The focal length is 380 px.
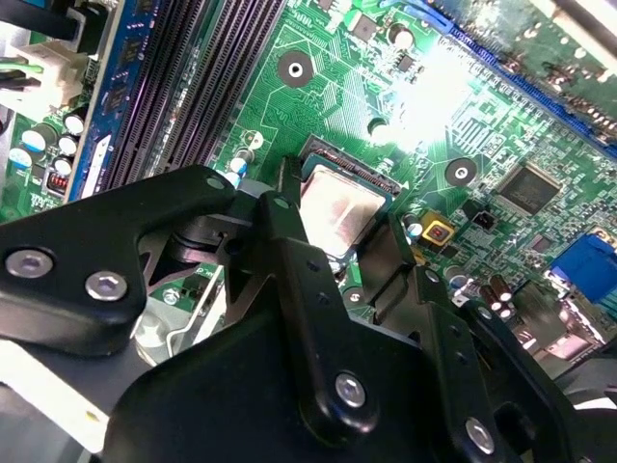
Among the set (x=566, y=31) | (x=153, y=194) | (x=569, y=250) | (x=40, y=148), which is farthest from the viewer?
(x=569, y=250)

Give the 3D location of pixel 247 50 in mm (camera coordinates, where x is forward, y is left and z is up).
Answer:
(124, 20, 58)

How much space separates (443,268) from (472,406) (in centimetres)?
10.5

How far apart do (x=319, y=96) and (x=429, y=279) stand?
73 mm

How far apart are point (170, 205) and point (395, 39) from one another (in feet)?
0.27

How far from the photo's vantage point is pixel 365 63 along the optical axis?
0.13 meters

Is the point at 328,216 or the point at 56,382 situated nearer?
the point at 56,382

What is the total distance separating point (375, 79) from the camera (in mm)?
131

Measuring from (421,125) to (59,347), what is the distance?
5.02 inches

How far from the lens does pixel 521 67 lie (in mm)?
104

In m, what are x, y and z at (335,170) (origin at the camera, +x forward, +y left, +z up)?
(0.143, -0.011, 0.022)

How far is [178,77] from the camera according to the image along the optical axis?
12.8cm

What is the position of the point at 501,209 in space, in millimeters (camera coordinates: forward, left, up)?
(159, -82, 8)

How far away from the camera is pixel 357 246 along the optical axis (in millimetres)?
163

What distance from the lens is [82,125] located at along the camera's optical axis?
12.7 cm

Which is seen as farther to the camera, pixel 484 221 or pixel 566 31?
pixel 484 221

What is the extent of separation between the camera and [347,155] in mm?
145

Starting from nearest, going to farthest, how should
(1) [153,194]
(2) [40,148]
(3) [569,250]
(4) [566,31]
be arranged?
(4) [566,31], (1) [153,194], (2) [40,148], (3) [569,250]

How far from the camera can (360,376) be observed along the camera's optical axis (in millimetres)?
68

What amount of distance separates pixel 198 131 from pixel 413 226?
0.296 ft

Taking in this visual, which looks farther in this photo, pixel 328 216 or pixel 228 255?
pixel 328 216

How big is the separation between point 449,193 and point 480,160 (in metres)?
0.02

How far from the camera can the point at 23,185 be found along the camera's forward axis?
15.2 cm
